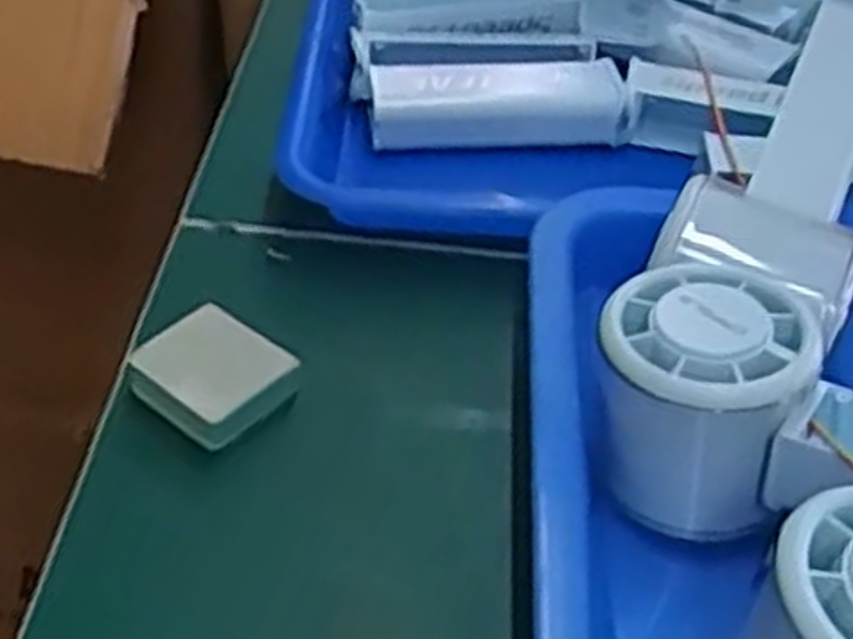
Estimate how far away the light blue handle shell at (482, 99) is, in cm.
48.5
